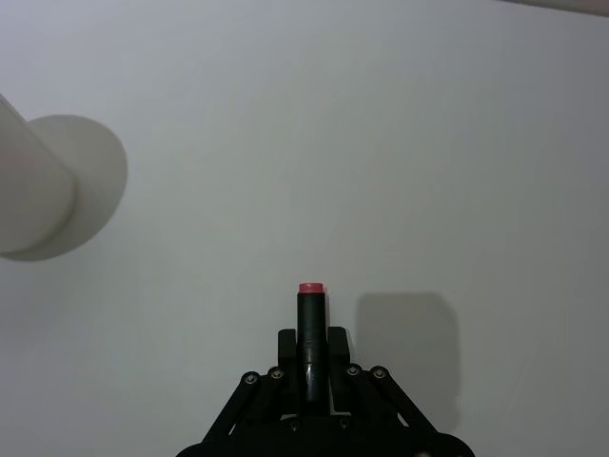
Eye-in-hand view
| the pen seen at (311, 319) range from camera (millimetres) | 156 |
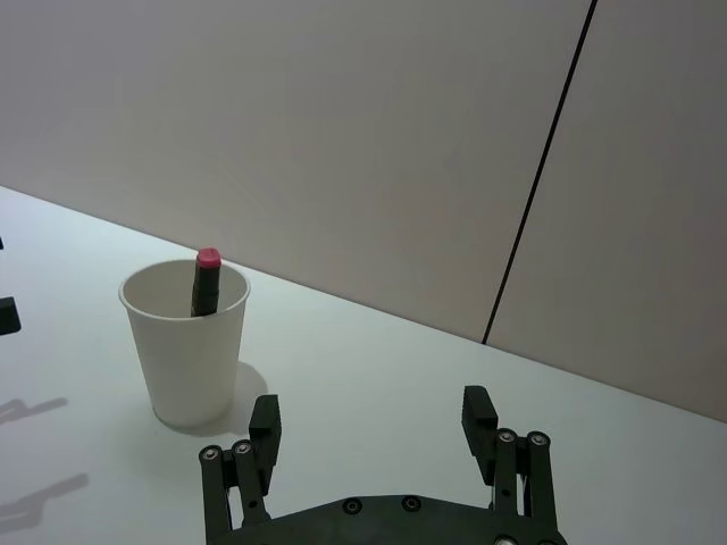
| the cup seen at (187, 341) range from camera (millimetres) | 296 |
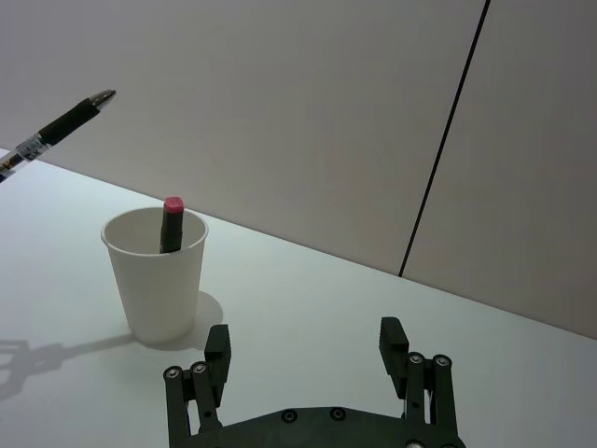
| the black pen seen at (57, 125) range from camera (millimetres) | 240 |
